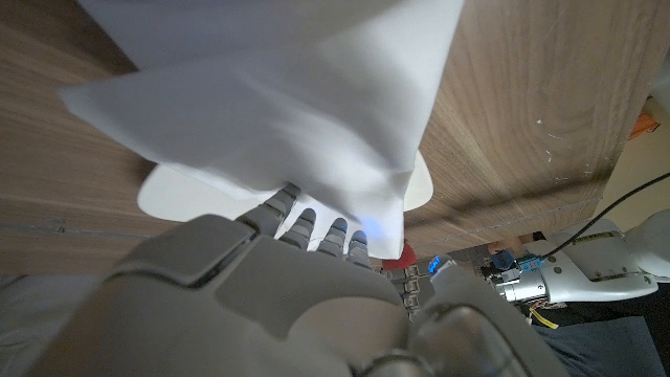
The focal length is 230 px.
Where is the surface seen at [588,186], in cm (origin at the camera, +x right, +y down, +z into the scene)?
(38.4, -1.4, 35.8)

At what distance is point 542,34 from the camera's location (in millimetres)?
125

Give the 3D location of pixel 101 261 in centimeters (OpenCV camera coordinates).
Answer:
(-34.6, 8.7, 33.8)

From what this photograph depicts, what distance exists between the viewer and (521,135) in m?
0.208

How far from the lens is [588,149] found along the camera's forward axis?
24.8cm

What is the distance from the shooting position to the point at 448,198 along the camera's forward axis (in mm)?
316

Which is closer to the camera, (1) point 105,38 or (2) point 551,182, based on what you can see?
(1) point 105,38

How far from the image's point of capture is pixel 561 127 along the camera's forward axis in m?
0.205

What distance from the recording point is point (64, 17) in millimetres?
93

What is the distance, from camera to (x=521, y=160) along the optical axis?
0.249 meters

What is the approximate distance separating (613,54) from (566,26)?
54 mm

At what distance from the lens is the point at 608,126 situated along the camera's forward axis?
8.44 inches

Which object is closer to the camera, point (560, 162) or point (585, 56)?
point (585, 56)

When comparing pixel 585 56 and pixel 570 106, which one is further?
pixel 570 106

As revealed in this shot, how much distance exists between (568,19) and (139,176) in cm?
29.4

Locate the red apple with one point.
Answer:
(404,260)

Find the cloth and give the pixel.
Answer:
[273, 116]

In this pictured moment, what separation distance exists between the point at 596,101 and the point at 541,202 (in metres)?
0.272

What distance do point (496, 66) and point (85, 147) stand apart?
26.4 centimetres
